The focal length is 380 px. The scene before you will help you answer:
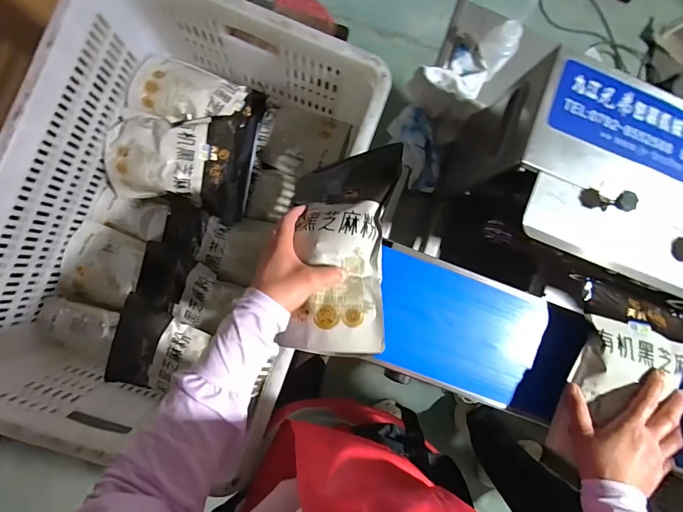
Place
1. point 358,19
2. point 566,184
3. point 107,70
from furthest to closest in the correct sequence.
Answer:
point 358,19
point 107,70
point 566,184

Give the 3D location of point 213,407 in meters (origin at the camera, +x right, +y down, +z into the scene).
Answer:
(-0.112, 0.134, 0.332)

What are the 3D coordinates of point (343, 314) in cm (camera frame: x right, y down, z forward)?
(0.2, 6.1, 38.9)

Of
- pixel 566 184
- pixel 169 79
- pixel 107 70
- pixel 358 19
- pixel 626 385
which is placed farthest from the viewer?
pixel 358 19

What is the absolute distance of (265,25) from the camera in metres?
0.506

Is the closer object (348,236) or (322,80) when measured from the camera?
(348,236)

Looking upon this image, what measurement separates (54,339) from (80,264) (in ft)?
0.447

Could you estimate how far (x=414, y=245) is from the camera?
0.626 meters

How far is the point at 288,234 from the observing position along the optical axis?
0.417 meters

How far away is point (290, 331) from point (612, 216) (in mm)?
353

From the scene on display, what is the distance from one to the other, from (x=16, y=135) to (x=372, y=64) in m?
0.454

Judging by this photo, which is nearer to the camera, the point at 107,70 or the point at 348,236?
the point at 348,236

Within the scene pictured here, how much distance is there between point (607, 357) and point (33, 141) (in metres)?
0.754

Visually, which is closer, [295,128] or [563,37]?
[295,128]

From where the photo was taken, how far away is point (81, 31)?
1.618 feet

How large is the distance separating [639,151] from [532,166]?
0.396ft

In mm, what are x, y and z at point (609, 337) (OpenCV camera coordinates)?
(314, 96, 443)

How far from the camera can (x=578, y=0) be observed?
162.2cm

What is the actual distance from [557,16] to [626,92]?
172.8cm

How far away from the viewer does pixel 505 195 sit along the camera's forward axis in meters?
0.453

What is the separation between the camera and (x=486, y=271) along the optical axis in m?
0.576

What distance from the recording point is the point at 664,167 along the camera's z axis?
15.45 inches

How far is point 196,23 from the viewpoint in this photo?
56.4 cm
